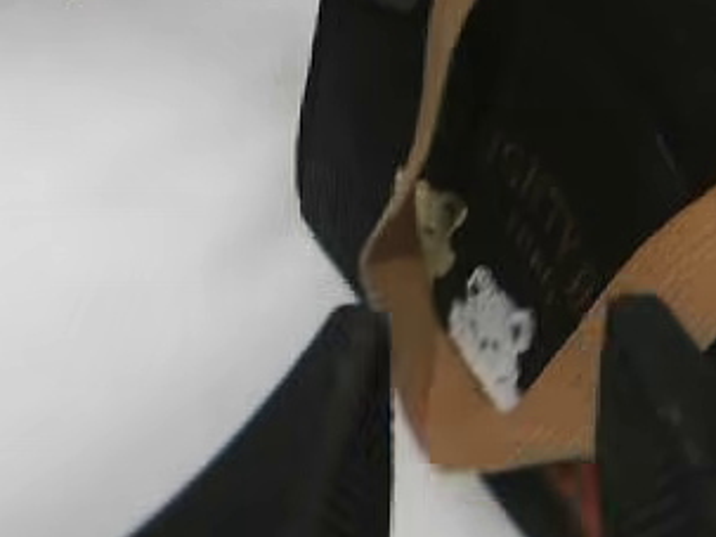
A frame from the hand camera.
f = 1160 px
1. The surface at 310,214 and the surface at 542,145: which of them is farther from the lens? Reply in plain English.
It's the surface at 310,214.
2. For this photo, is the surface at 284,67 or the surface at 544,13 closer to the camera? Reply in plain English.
The surface at 544,13 is the nearer one.
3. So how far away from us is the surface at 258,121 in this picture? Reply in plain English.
Estimated at 475 mm.
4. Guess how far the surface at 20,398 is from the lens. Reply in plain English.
Roughly 427 mm.
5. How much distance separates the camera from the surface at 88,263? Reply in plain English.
It's 453 mm away.
